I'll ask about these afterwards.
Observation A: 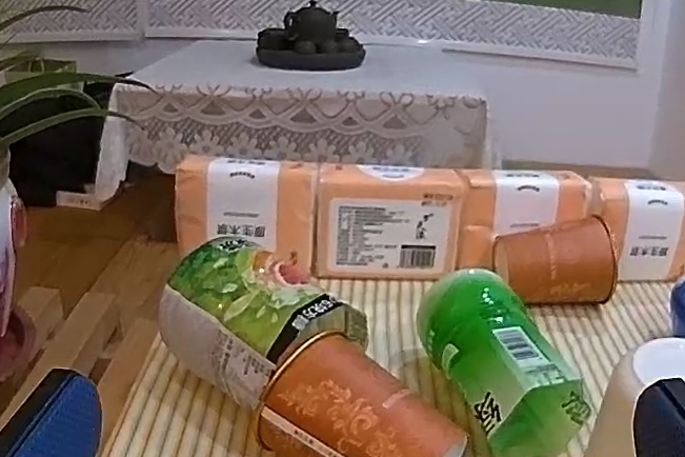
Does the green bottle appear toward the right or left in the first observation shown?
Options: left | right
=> right
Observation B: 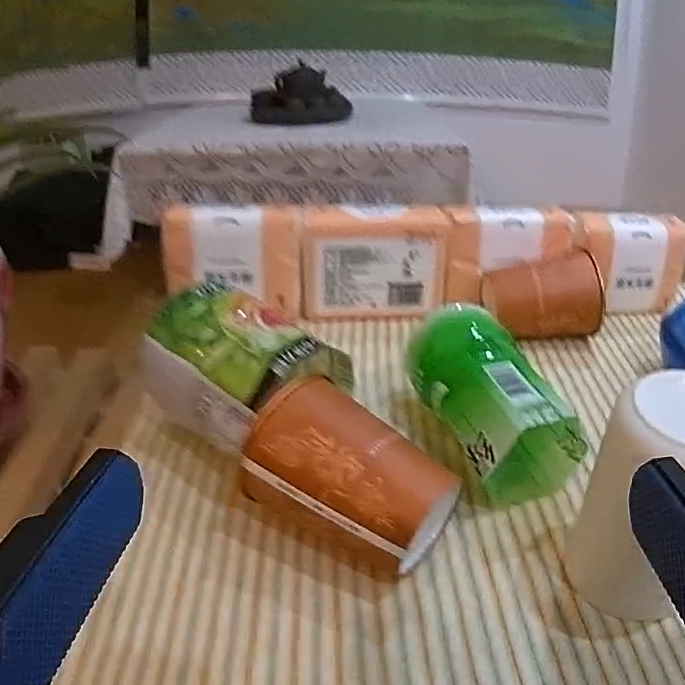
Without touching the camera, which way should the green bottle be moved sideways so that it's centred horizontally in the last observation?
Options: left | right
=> left
